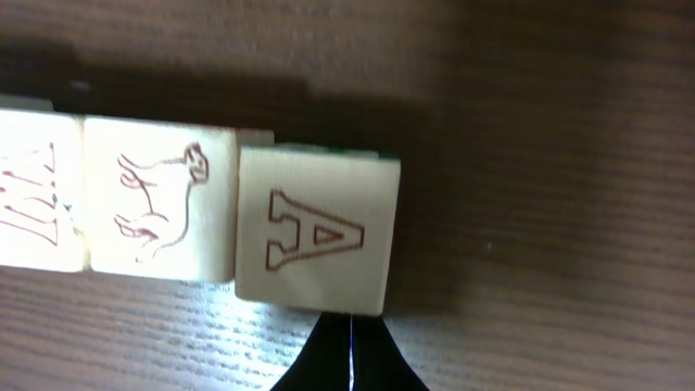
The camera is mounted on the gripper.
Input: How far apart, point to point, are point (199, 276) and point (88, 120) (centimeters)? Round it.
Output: I'd say 4 centimeters.
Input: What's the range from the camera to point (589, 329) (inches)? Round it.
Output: About 4 inches from the camera.
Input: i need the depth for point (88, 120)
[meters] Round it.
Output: That's 0.06 meters.
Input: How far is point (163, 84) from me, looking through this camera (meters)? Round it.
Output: That's 0.09 meters.
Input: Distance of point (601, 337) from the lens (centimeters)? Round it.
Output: Somewhere near 10 centimeters.
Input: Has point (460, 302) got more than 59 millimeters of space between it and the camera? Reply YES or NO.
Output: YES
